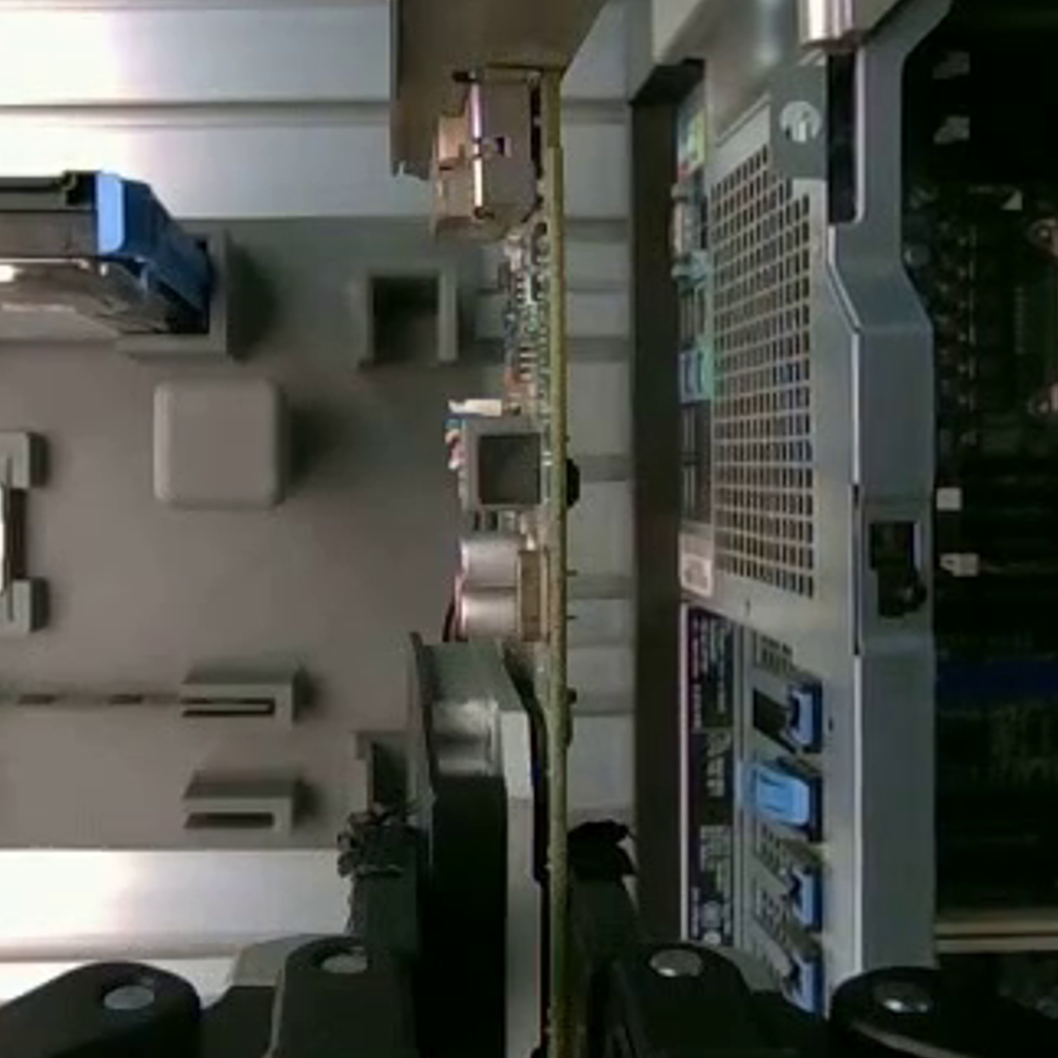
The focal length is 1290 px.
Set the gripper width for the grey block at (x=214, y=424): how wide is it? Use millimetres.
28 millimetres
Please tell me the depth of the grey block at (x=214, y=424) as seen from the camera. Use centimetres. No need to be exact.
29 centimetres
